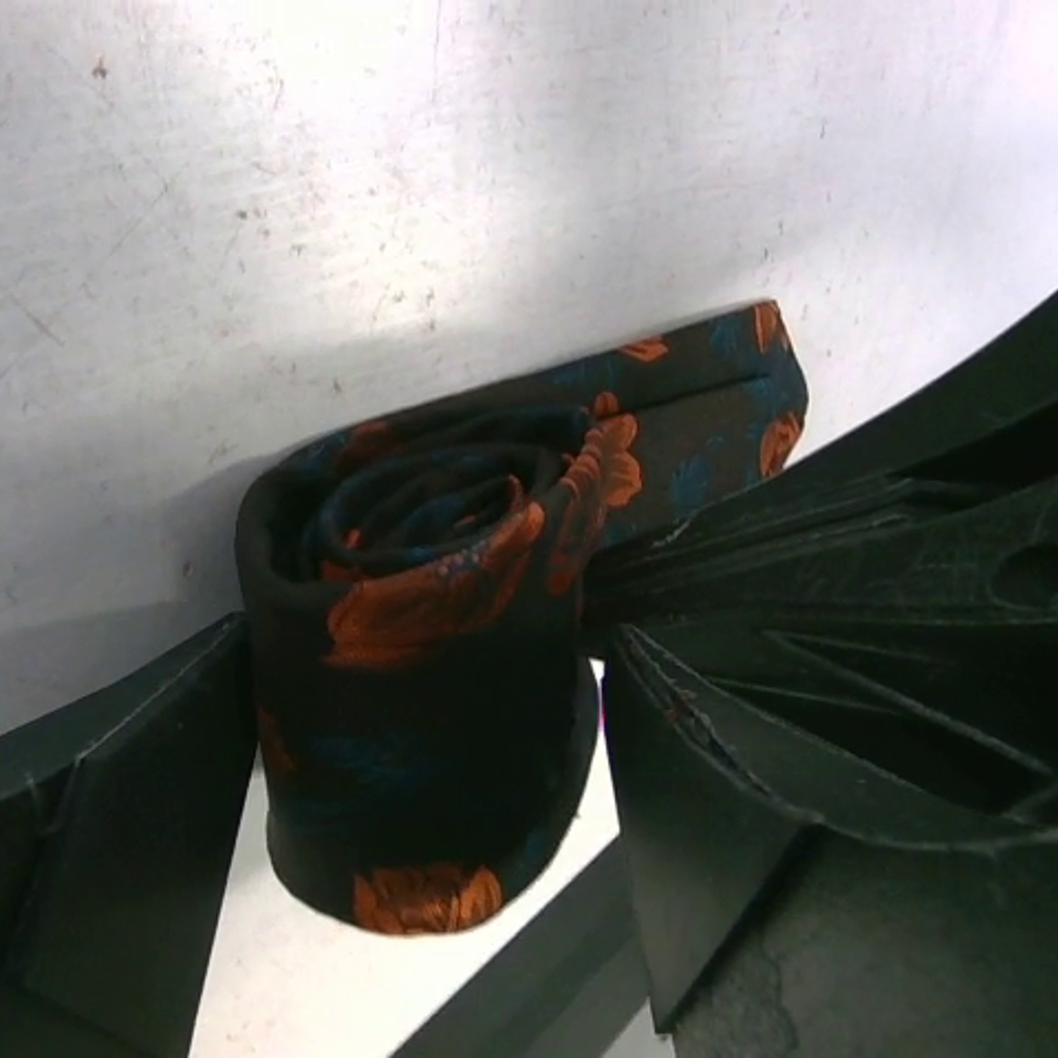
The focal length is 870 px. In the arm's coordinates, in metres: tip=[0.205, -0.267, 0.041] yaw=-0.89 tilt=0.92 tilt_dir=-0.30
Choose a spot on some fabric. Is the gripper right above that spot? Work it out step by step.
Fabric: pixel (413, 552)
Going straight down, the gripper lands at: (431, 638)
Error right in the image ≈ -0.015 m
Error up in the image ≈ 0.025 m
Image right, in the arm's axes = (cos(yaw), sin(yaw)) = (cos(-0.89), sin(-0.89)) = (0.629, -0.777)
Image up, in the arm's axes = (-sin(yaw), cos(yaw)) = (0.777, 0.629)
Move = error right * image right + error up * image up = -0.015 * (0.629, -0.777) + 0.025 * (0.777, 0.629) = (0.010, 0.027) m
Target = tip + move = (0.205, -0.267) + (0.010, 0.027) = (0.215, -0.240) m
Length of the move = sqrt(0.010^2 + 0.027^2) = 0.029 m
Lined up (within 0.02 m)? 0.029 >= 0.02, so no
